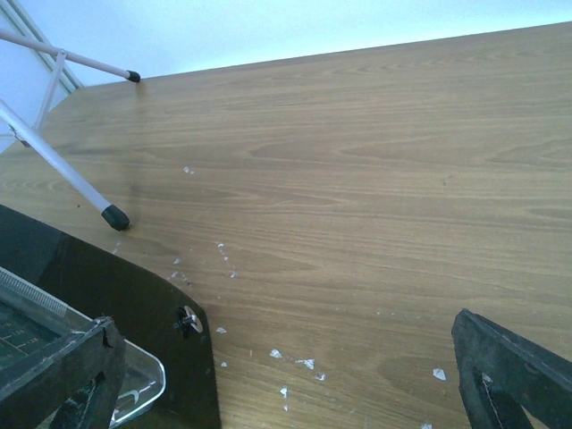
Give the depth of the point at (489, 315) relative to the camera. [mm] Digits only.
220
So how far away from us is the point at (76, 128) in this picture, in mm? Digits only.
612
Give the depth of the point at (377, 402) relative to the camera. [mm] Digits only.
206
What's the camera depth reading for the point at (498, 313), in mm? Digits only.
220
Say the depth of the point at (538, 368). [mm] Digits only.
64
How far does the camera sit from the point at (382, 224), in mm? Digits only.
290
Distance of the point at (260, 361) from the lens, in mm? Digits only.
243
